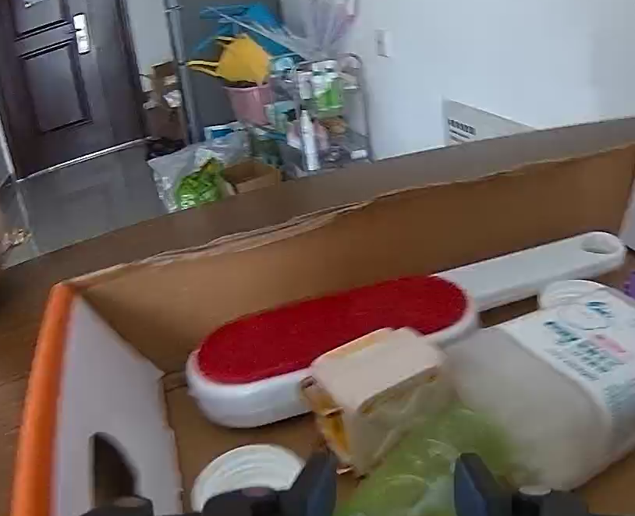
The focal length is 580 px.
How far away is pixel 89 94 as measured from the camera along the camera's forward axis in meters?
4.182

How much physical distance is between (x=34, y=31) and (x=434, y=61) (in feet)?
11.933

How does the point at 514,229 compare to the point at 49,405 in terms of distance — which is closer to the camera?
the point at 49,405

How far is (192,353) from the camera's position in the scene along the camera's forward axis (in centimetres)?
25.1

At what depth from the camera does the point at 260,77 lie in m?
2.348

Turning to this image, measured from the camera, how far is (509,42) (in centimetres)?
116.5

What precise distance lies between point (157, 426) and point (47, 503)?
104mm

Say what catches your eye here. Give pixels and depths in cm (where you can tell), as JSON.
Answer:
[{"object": "red lint brush", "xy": [330, 333]}, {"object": "beige block", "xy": [381, 395], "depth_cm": 19.1}, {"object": "white lid", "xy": [248, 473]}, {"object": "white plastic bottle", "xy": [587, 379], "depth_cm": 16.9}, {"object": "cardboard box", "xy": [369, 239], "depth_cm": 27.6}]

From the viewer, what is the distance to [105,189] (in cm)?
352.2

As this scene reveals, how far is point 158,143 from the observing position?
403.5 cm

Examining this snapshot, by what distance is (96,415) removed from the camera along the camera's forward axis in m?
0.188

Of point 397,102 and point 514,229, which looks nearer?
point 514,229

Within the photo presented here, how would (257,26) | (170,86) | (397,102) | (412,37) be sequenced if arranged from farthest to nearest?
1. (170,86)
2. (257,26)
3. (397,102)
4. (412,37)

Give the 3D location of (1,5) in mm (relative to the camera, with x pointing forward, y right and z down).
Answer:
(3671, -2451, -1965)

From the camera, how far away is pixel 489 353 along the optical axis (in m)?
0.191

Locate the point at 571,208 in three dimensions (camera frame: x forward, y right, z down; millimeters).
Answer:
(303, 140, -30)

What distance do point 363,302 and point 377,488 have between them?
12.3 cm

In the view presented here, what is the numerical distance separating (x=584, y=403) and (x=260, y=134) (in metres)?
2.382
